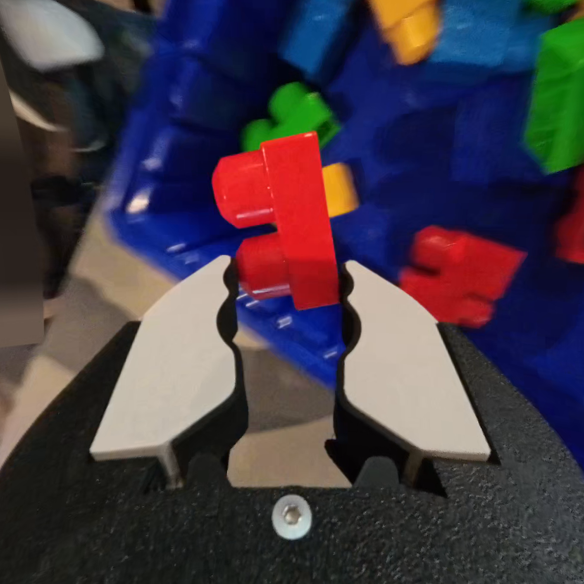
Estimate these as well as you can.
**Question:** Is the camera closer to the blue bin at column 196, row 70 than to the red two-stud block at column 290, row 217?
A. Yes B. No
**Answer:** B

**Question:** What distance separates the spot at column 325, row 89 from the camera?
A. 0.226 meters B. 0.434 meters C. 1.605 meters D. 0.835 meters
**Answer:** A

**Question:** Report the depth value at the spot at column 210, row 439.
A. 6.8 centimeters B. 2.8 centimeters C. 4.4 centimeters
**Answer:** A

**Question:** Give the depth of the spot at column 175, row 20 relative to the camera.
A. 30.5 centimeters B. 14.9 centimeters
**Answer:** B

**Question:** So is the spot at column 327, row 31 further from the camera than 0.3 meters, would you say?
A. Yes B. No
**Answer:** B

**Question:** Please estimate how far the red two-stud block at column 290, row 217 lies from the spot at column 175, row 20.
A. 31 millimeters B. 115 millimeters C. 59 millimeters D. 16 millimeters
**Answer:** B

